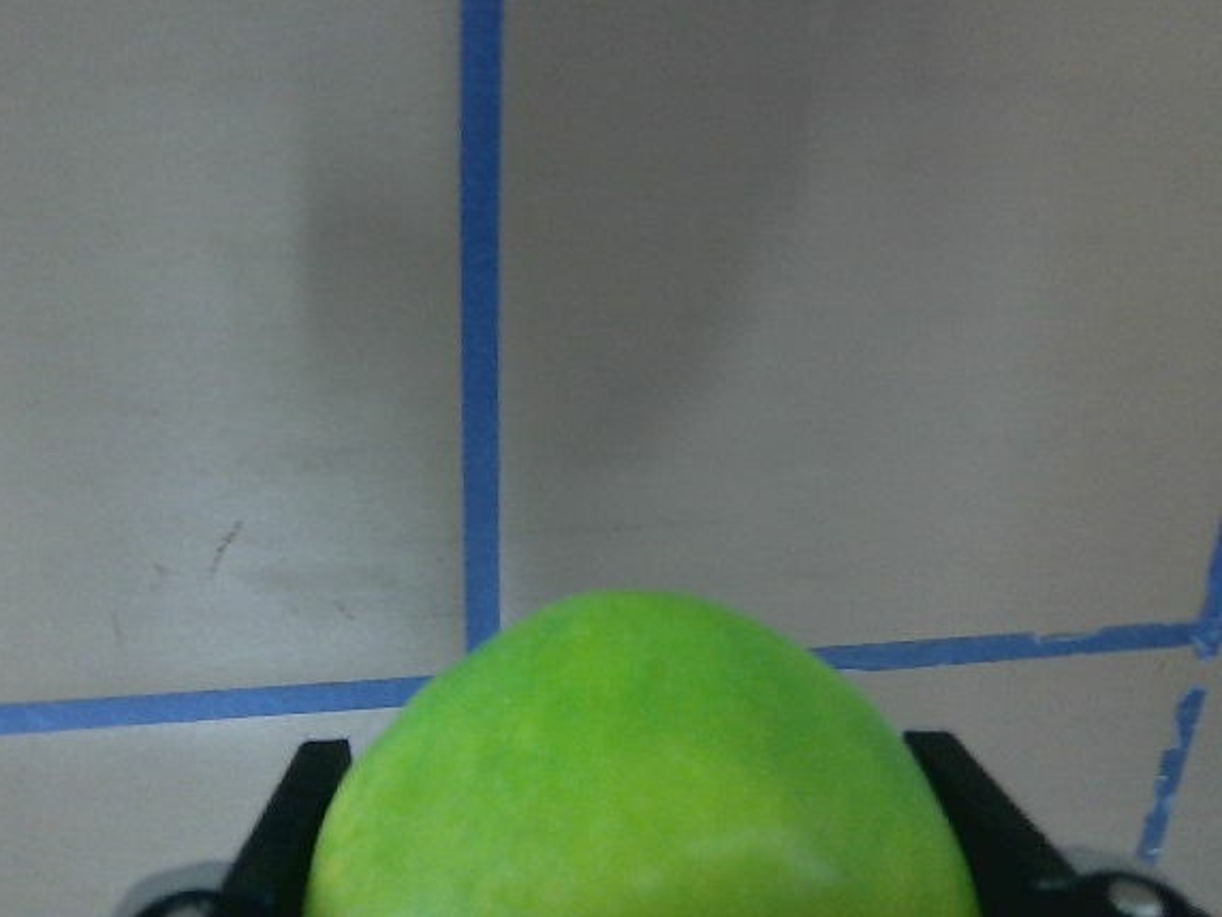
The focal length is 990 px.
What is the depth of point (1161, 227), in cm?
27.6
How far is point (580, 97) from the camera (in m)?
0.243
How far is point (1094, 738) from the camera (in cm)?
33.4
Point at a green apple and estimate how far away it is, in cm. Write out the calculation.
Position in the image: (639, 755)
Opposite edges: (364, 754), (909, 754)
Span in pixels = 909 - 364 = 545 px
True span ≈ 8.2 cm
Depth = focal length · true span / span in pixels = 990 · 8.2 / 545 = 14.9 cm
